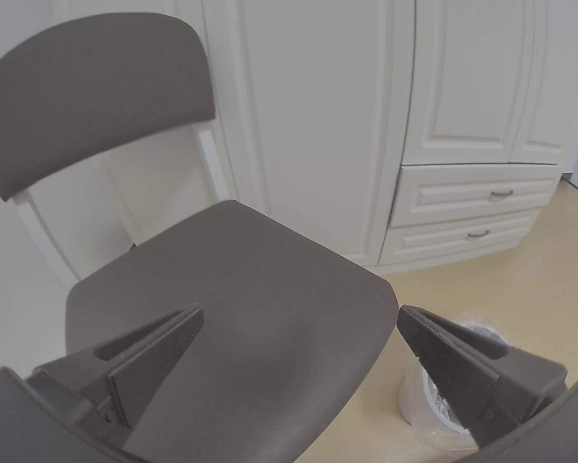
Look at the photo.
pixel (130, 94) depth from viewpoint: 23.1 cm
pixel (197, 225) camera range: 36.3 cm
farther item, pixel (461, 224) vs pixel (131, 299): pixel (461, 224)
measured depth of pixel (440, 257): 70.7 cm
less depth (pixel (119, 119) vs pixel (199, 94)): pixel (119, 119)
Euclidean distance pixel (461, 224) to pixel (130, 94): 90.7 cm
